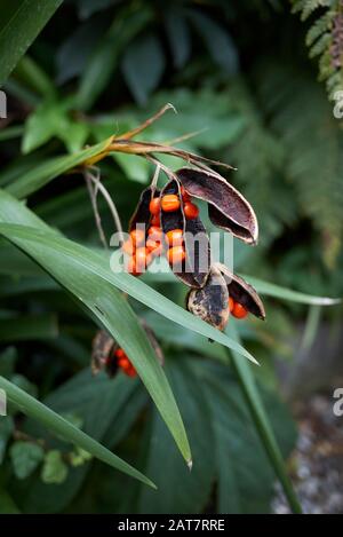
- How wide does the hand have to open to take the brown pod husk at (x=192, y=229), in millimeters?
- approx. 18 mm
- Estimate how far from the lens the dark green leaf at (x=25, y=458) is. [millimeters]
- approx. 481 mm
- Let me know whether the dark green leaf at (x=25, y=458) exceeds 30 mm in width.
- no
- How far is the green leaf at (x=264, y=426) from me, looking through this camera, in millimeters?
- approx. 469 mm
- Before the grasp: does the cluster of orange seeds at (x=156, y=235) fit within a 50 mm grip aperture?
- yes
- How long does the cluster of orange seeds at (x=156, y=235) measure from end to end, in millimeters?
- approx. 41 mm
